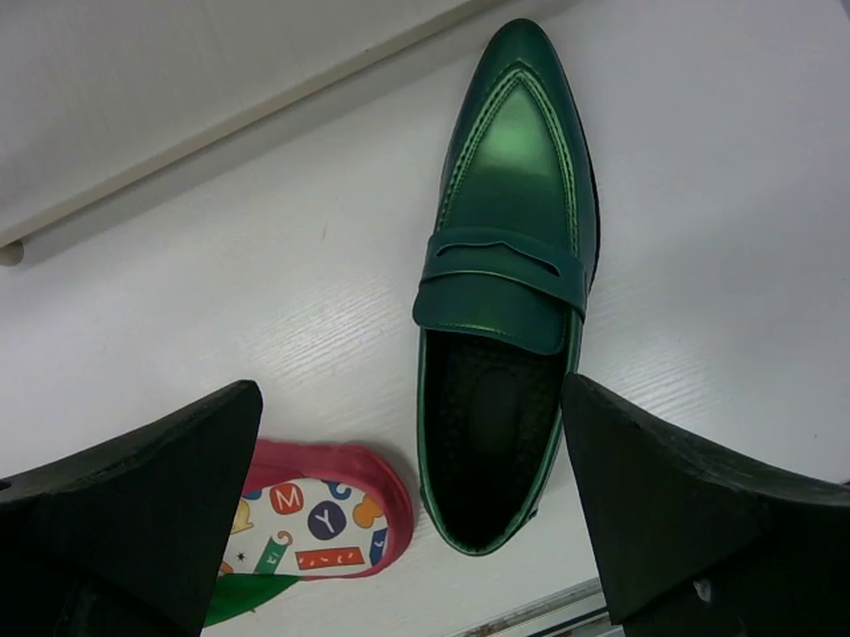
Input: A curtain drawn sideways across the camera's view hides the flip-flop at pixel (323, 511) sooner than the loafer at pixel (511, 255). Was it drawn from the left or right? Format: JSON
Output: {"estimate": "left"}
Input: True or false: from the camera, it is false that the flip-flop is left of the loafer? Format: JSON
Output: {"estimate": "false"}
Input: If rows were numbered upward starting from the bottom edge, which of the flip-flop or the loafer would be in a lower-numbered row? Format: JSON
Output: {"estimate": "the flip-flop"}
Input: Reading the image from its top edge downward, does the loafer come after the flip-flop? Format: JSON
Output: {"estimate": "no"}
